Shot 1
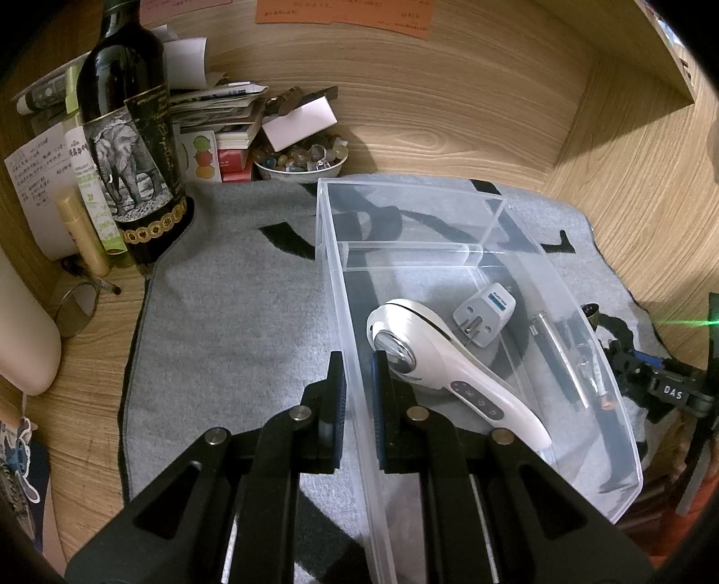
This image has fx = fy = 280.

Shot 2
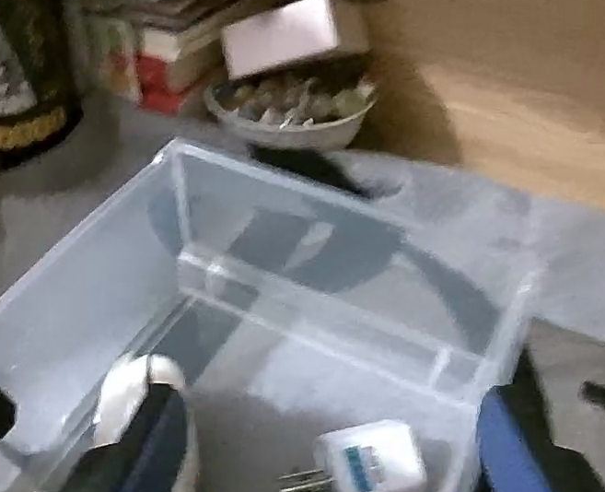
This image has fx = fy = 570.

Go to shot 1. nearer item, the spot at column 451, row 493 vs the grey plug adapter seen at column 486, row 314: the spot at column 451, row 493
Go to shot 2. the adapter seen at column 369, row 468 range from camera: 17.1 centimeters
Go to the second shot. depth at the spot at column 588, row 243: 30.8 centimeters
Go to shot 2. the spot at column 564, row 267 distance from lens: 29.5 centimeters
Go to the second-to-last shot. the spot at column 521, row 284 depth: 19.5 centimeters
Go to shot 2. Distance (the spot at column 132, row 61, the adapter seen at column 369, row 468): 27.8 centimeters
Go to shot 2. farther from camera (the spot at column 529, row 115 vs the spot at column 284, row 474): the spot at column 529, row 115
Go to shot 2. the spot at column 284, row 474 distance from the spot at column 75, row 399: 9.5 centimeters
